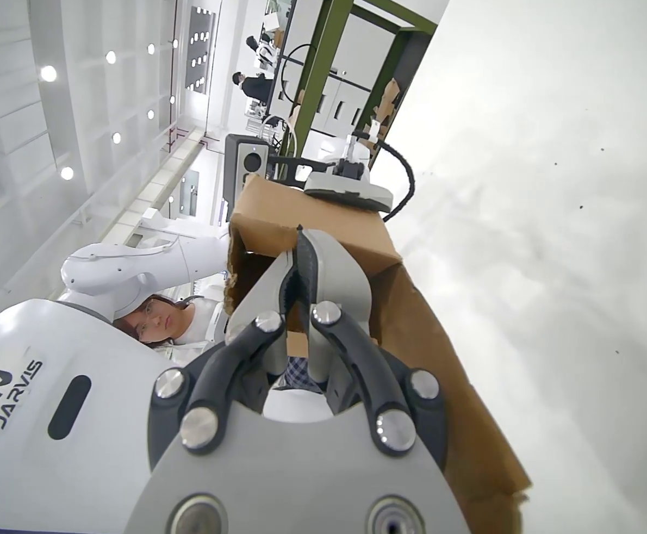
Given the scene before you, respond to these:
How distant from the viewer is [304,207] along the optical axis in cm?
14.6

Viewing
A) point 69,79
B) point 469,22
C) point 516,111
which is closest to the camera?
point 516,111

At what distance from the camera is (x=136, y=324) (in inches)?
27.95

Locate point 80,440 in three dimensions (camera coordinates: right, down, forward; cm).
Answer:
(-26.9, 19.5, 26.5)

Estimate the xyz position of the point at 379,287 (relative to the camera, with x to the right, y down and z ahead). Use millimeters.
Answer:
(30, 11, 143)

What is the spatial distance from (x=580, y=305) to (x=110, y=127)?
580.3 centimetres

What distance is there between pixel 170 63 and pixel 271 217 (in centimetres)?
721.9

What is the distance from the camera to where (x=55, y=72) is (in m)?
2.70

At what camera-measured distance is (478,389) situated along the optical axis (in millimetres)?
305

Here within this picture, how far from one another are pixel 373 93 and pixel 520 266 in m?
1.07

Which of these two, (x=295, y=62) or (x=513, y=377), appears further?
(x=295, y=62)

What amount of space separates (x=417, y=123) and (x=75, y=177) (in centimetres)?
517.6

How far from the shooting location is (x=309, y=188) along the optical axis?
0.16 m

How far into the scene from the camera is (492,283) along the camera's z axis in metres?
0.30

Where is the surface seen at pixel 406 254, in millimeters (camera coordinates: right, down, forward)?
(144, -24, 460)

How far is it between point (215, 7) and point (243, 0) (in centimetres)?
62.8

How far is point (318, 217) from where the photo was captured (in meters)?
0.14

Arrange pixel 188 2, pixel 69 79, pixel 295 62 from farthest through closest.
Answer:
pixel 188 2 > pixel 69 79 > pixel 295 62

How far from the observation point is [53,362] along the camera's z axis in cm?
27.1

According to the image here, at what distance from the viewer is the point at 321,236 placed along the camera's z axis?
11.0cm

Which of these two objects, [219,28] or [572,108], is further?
[219,28]

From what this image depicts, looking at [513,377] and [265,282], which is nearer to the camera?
[265,282]
